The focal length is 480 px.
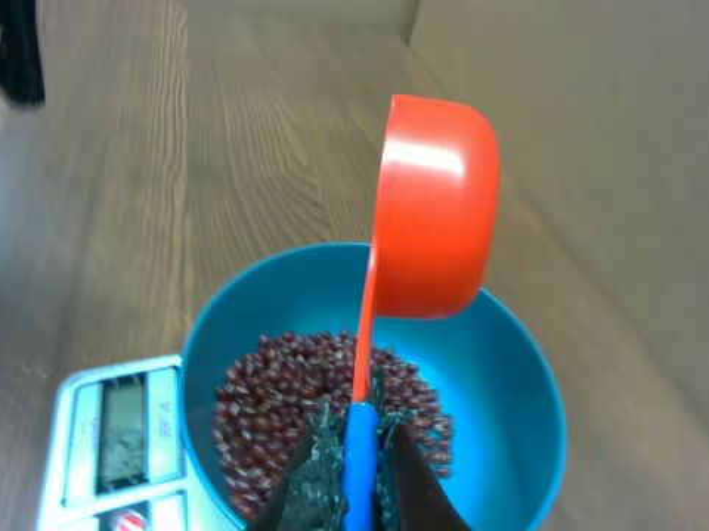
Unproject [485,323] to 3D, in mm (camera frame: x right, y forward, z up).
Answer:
(72, 261, -32)

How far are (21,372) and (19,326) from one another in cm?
3.7

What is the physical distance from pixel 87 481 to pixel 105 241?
0.20m

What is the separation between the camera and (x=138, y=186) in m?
0.44

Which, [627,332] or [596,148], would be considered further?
[596,148]

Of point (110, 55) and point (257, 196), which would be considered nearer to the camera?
point (257, 196)

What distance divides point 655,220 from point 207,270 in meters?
0.38

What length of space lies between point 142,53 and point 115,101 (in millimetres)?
142

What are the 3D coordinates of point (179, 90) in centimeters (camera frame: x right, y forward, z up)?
(-21.1, 58.5, 21.2)

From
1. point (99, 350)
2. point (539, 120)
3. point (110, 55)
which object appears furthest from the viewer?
point (110, 55)

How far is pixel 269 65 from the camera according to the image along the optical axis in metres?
0.69

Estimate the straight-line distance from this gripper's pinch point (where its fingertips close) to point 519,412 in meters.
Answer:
0.16

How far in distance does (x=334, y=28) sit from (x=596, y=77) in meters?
0.56

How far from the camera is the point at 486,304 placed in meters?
0.26

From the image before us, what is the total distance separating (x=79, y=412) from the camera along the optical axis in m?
0.26

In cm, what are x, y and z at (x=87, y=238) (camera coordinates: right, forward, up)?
(-20.7, 37.9, 2.1)

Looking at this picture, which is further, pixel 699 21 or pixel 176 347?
pixel 699 21

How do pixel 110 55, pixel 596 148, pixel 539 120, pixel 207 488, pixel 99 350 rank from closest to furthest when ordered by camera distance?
pixel 207 488 < pixel 99 350 < pixel 596 148 < pixel 539 120 < pixel 110 55

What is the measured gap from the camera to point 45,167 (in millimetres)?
433

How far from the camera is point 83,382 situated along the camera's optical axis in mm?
276

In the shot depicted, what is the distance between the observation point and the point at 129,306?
0.34m

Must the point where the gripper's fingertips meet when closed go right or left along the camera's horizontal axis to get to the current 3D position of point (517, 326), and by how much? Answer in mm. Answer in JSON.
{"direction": "right", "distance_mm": 81}

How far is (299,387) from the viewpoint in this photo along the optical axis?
0.25 meters

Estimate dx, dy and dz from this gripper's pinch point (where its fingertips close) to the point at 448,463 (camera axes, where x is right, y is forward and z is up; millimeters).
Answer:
(46, 155, -70)

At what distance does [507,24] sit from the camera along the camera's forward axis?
0.59 metres

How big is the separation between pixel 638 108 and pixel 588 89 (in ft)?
0.23

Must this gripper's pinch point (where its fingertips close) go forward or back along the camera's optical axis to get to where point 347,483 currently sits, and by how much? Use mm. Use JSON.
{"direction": "back", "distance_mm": 29}
